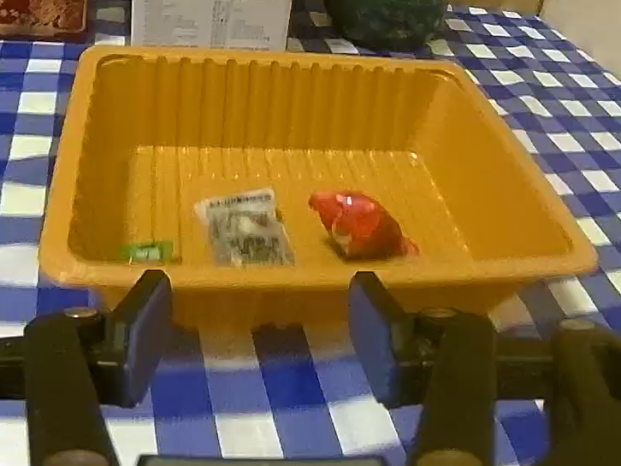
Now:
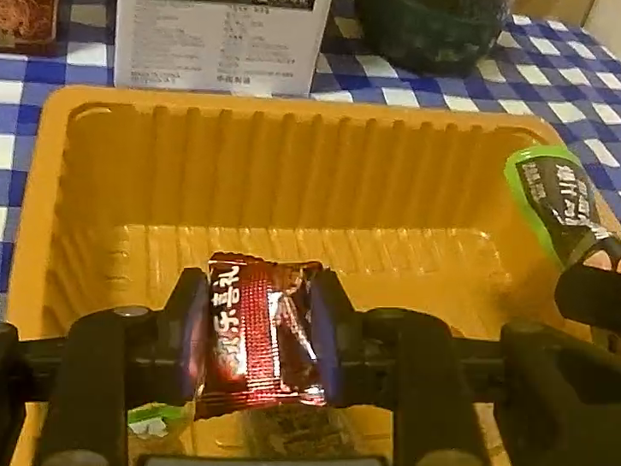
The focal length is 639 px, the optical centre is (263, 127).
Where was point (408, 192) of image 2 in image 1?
[350, 121]
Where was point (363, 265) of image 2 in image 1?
[316, 177]
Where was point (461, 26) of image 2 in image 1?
[407, 9]
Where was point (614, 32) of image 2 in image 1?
[564, 17]
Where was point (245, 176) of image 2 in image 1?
[224, 108]
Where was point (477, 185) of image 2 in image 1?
[406, 115]
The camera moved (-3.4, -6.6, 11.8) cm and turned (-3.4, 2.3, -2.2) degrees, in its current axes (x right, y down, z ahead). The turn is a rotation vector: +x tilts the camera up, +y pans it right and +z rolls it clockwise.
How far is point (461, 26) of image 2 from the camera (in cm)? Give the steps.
In image 1: (407, 9)
Lens distortion: too large to triangulate
Depth ≈ 46.5 cm
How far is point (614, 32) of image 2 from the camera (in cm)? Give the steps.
In image 1: (564, 17)
Lens distortion: too large to triangulate
Depth ≈ 64.5 cm
